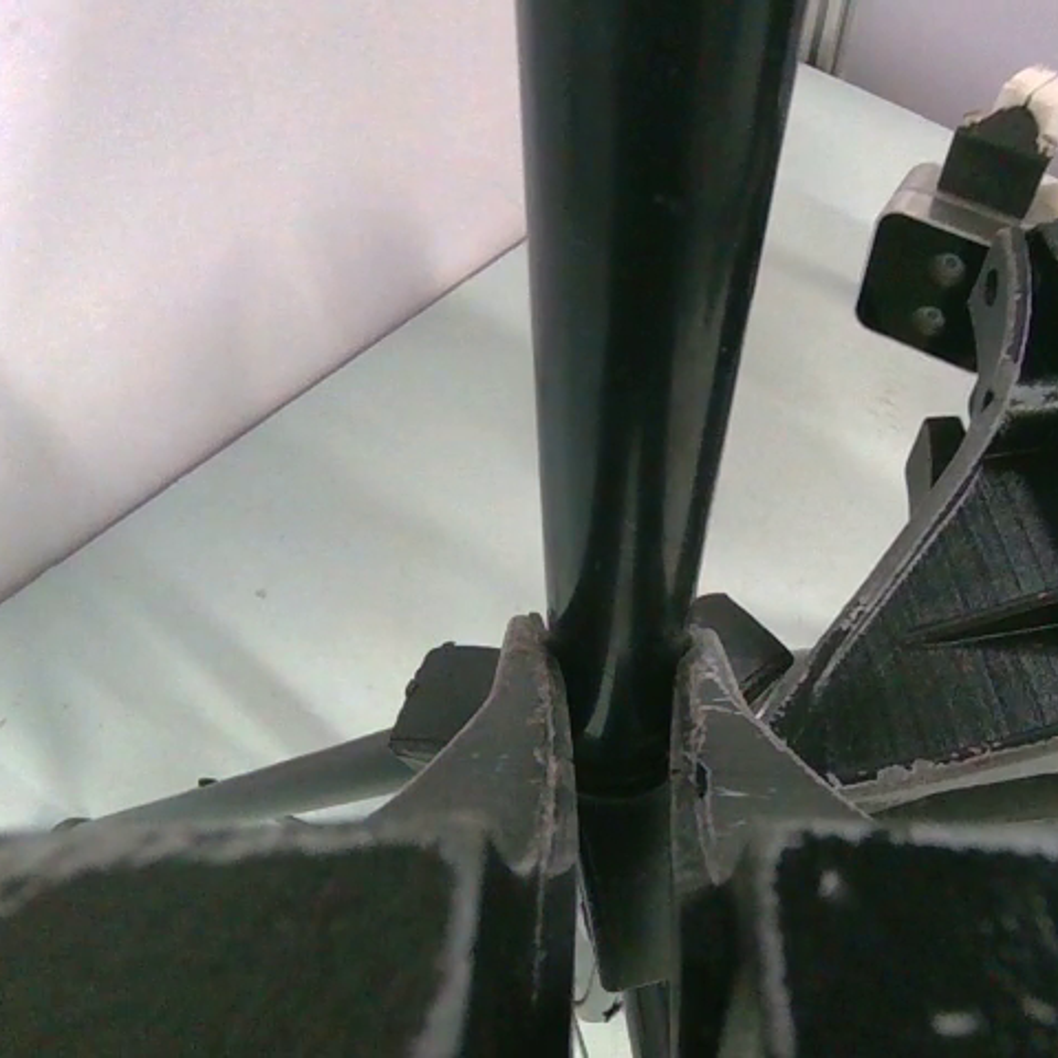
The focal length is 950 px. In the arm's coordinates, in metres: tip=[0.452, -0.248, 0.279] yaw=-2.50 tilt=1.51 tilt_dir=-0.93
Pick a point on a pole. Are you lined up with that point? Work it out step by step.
Pole: pixel (649, 331)
Going straight down, the gripper lands at: (618, 988)
Offset right in the image ~ -0.001 m
Offset up in the image ~ -0.017 m, ignoring height (the point only appears above the landing spot because of the viewpoint)
Image right, in the arm's axes = (cos(yaw), sin(yaw)) = (cos(-2.50), sin(-2.50)) = (-0.801, -0.598)
Image up, in the arm's axes = (-sin(yaw), cos(yaw)) = (0.598, -0.801)
Move = offset right * image right + offset up * image up = -0.001 * (-0.801, -0.598) + (-0.017) * (0.598, -0.801) = (-0.009, 0.014) m
Goal = tip + move = (0.452, -0.248) + (-0.009, 0.014) = (0.443, -0.234) m
Distance to move = sqrt((-0.009)**2 + 0.014**2) = 0.017 m
Lined up (within 0.02 m)? 0.017 < 0.02, so yes
